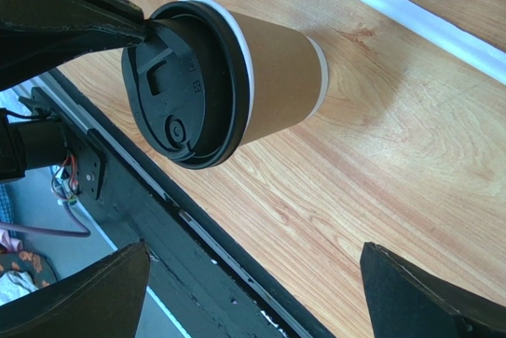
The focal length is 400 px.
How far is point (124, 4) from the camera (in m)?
0.186
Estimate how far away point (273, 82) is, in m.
0.214
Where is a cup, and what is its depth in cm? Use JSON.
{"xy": [225, 72], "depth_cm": 19.7}
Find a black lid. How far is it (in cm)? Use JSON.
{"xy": [184, 69], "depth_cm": 19.9}
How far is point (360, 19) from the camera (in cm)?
24.5
